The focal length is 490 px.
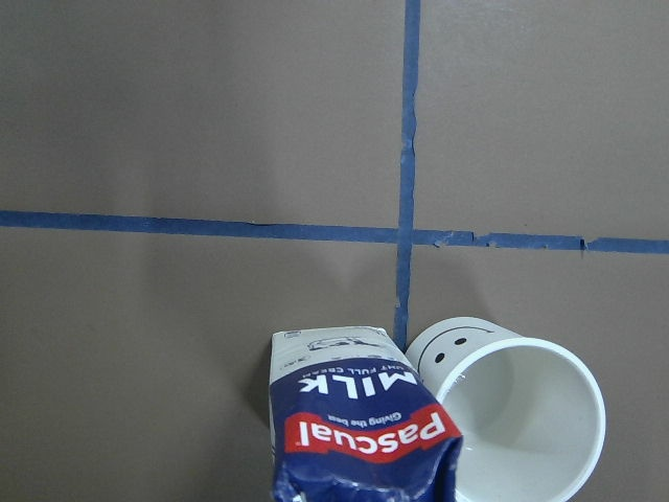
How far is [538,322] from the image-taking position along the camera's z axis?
0.339 metres

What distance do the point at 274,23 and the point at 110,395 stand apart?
0.259m

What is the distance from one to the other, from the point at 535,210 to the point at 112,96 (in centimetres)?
28.6

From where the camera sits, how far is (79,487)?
0.311 m

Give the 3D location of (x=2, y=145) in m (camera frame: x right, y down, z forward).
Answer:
(-0.203, -0.066, 0.295)

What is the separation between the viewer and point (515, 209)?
332mm

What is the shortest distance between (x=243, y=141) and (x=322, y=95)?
0.194 feet

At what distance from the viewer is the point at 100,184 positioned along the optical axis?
0.303 m

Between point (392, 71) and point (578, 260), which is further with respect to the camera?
point (578, 260)

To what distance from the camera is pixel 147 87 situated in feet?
0.992

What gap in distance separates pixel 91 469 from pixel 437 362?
23.1 cm

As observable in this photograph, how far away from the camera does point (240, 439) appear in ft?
1.053

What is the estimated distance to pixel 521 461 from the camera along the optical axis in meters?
0.289

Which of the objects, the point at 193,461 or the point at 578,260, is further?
the point at 578,260

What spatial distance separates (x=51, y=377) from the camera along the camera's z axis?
306 millimetres

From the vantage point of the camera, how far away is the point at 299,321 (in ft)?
1.052

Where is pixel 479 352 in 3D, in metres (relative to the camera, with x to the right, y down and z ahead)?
(0.073, 0.050, 0.245)

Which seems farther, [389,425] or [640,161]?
[640,161]

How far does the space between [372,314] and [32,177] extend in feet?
0.755

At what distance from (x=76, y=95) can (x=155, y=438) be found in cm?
22.2

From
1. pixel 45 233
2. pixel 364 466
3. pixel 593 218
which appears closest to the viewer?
pixel 364 466

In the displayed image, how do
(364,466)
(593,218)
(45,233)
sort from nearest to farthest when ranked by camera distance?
(364,466), (45,233), (593,218)

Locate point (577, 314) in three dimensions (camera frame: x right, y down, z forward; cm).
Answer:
(17.0, 4.2, 34.1)
